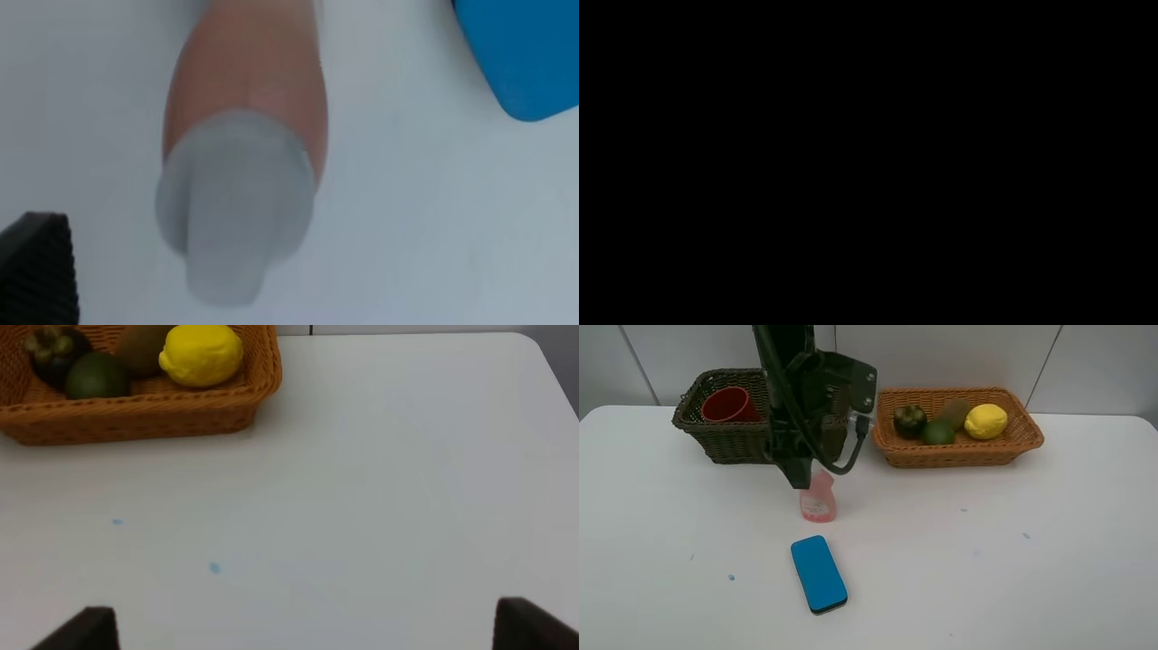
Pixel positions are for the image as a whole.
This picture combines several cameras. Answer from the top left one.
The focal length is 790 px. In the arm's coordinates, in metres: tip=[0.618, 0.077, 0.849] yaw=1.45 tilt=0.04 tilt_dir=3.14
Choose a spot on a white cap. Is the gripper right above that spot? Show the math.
White cap: at (234, 205)
Where the gripper would land: (323, 172)
Gap right in the image ≈ -0.015 m
Gap up in the image ≈ 0.000 m
Image right, in the arm's axes = (cos(yaw), sin(yaw)) = (cos(1.45), sin(1.45)) = (0.121, 0.993)
Image up, in the arm's axes = (-sin(yaw), cos(yaw)) = (-0.993, 0.121)
Move = gap right × image right + gap up × image up = -0.015 × (0.121, 0.993) + 0.000 × (-0.993, 0.121) = (-0.002, -0.015) m
Target = tip + move = (0.618, 0.077) + (-0.002, -0.015) = (0.616, 0.062) m
Distance to move = √((-0.002)² + (-0.015)²) = 0.015 m
Lined up (within 0.02 m)? 0.015 < 0.02, so yes
